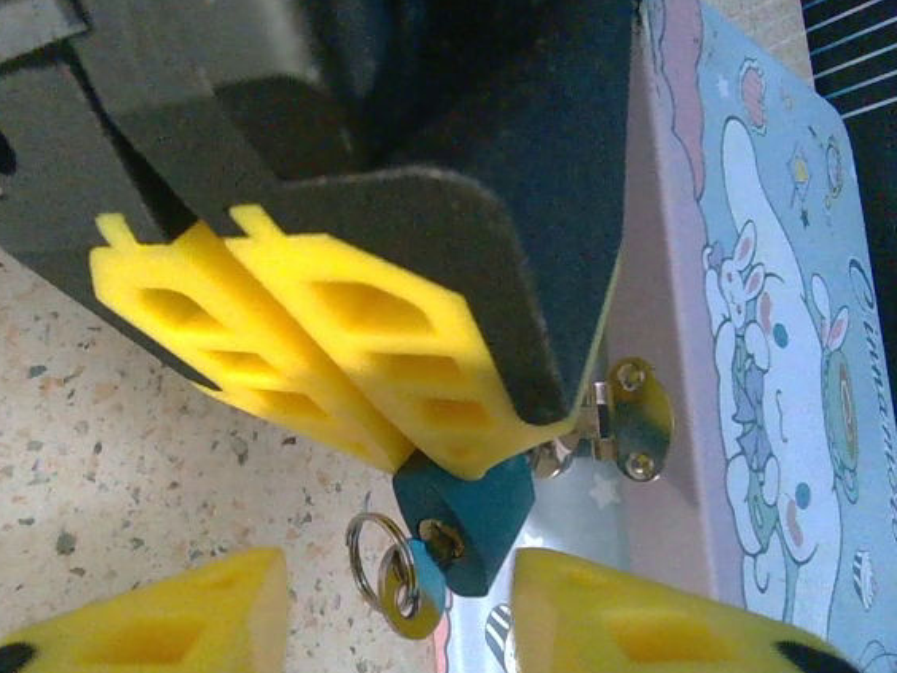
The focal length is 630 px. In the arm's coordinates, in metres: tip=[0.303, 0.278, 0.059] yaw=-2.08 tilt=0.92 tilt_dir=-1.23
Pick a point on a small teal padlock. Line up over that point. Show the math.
Small teal padlock: at (468, 522)
Where the gripper would land: (399, 578)
Gap right in the image ≈ 0.007 m
Gap up in the image ≈ 0.008 m
Image right, in the arm's axes = (cos(yaw), sin(yaw)) = (cos(-2.08), sin(-2.08)) = (-0.487, -0.873)
Image up, in the arm's axes = (-sin(yaw), cos(yaw)) = (0.873, -0.487)
Move = gap right × image right + gap up × image up = 0.007 × (-0.487, -0.873) + 0.008 × (0.873, -0.487) = (0.004, -0.010) m
New position = tip + move = (0.303, 0.278) + (0.004, -0.010) = (0.307, 0.268) m
Distance to move = √(0.004² + (-0.010)²) = 0.011 m
Lined up to begin with (within 0.02 m)? 0.011 < 0.02, so yes
